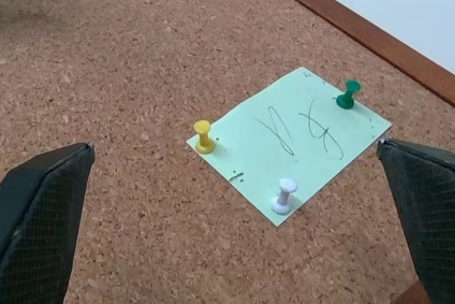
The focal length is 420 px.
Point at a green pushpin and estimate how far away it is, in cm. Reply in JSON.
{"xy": [350, 92], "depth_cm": 18.1}
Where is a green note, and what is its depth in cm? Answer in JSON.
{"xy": [291, 145], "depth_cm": 17.1}
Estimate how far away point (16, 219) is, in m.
0.067
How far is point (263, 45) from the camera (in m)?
0.217
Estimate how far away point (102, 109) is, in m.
0.183
